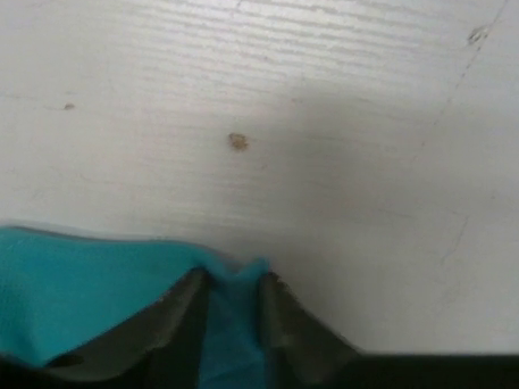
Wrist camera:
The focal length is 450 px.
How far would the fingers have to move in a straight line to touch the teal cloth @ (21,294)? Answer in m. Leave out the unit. 0.072
